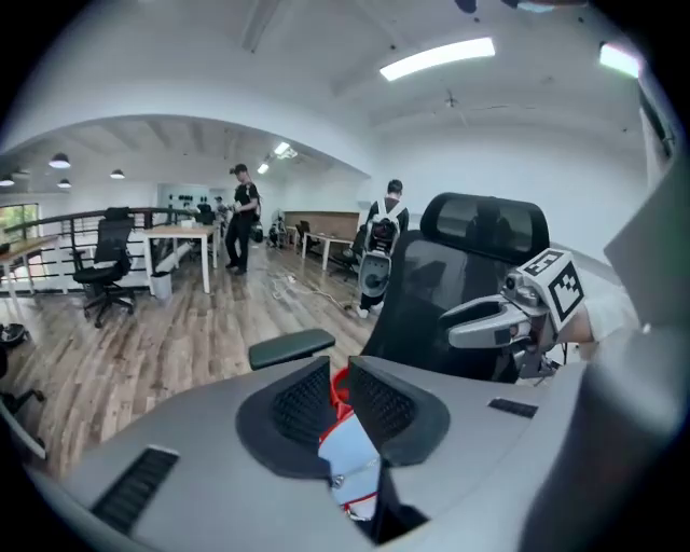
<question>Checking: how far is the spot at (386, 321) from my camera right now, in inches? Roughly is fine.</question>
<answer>It's about 20 in away.</answer>
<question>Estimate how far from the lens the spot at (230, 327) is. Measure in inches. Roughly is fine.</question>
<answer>The depth is 51 in.</answer>
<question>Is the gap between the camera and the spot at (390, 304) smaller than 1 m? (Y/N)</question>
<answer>Y.</answer>
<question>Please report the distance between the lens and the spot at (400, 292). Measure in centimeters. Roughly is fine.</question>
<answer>Depth: 50 cm.</answer>
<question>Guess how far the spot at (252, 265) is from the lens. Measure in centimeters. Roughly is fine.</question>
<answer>317 cm or so.</answer>
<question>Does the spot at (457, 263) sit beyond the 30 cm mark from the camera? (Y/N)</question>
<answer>Y.</answer>
